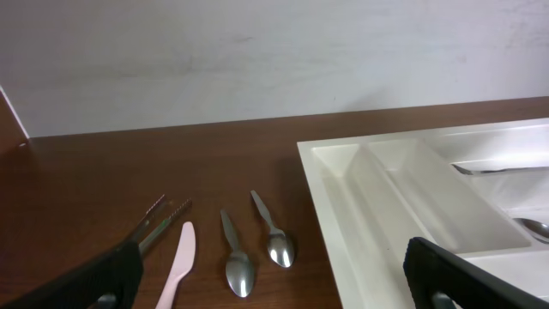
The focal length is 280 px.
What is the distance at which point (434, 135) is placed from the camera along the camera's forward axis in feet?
1.328

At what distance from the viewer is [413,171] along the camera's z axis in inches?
15.75

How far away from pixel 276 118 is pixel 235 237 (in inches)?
13.68

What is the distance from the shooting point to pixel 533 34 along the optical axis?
558 mm

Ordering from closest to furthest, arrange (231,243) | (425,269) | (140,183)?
1. (425,269)
2. (231,243)
3. (140,183)

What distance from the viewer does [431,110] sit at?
59.9cm

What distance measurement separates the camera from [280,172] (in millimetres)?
439

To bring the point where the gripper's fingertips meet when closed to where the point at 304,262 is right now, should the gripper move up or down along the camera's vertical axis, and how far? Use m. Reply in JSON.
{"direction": "down", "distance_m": 0.079}

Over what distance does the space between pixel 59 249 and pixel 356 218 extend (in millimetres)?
360

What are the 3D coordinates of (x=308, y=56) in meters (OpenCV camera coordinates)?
(0.066, -0.200, 0.562)

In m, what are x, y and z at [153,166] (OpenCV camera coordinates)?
(-0.211, 0.019, 0.479)

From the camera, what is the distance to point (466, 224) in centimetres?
30.1

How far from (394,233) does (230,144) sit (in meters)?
0.330

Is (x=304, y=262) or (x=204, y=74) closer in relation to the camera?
(x=304, y=262)

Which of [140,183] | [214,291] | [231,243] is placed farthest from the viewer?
[140,183]

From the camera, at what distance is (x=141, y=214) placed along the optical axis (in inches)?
14.76

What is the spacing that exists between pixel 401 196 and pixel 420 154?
0.129 m

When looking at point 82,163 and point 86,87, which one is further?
point 86,87

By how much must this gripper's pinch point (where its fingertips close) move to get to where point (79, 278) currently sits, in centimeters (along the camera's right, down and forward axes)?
(-4.7, -0.4, -2.8)

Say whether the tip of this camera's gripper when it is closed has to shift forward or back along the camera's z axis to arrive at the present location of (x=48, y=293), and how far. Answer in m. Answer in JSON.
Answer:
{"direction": "back", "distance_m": 0.035}

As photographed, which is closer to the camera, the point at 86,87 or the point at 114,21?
the point at 114,21

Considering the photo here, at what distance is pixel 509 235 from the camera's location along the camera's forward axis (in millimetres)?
252

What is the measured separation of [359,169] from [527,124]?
0.862ft

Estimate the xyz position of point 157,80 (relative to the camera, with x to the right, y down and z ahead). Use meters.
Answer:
(-0.242, -0.154, 0.569)

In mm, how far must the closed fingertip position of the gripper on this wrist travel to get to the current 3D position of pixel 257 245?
231

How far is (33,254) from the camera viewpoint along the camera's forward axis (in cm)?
32.6

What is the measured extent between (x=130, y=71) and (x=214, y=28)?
0.633 ft
